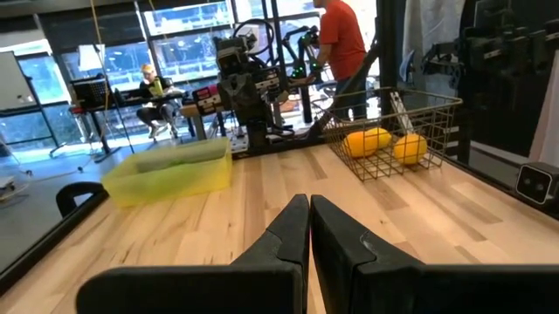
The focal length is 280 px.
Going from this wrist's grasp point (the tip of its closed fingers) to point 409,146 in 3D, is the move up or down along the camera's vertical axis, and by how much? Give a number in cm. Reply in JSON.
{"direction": "up", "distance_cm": 4.4}

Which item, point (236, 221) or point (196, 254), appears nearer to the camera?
point (196, 254)

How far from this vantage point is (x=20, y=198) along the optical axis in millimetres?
3261

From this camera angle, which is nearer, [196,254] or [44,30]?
[196,254]

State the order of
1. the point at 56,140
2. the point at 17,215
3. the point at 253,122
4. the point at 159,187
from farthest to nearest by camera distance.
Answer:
the point at 56,140, the point at 17,215, the point at 253,122, the point at 159,187

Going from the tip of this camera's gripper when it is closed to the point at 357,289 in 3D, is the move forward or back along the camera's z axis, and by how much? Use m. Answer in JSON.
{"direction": "back", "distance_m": 0.053}

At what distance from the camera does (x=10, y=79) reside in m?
3.564

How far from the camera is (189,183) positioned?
0.584 metres

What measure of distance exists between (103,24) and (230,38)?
164.21 inches

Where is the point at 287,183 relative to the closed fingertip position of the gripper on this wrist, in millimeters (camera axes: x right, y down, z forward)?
(1, 29, 462)

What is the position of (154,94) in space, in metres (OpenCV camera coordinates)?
(-1.672, -0.854, 3.674)

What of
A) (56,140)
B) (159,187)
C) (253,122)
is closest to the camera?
(159,187)

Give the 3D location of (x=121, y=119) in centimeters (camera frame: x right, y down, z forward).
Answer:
(-213.1, -54.4, 373.2)

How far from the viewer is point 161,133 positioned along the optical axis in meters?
4.127

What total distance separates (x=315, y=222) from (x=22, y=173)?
209.77 inches

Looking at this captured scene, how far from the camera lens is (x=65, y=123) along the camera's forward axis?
4.084m

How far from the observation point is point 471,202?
0.415 meters

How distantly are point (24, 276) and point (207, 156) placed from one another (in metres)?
0.421

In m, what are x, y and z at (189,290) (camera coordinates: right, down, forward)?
(-0.012, 0.017, 0.036)

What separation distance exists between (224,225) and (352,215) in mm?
205

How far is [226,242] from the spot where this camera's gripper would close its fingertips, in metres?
0.335

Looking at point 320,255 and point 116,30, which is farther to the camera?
point 116,30

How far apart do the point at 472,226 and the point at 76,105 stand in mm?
4376

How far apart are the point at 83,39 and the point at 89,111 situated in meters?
1.034

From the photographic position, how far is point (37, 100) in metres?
3.720

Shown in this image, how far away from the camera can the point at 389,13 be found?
0.675 metres

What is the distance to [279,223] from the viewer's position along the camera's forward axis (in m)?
0.080
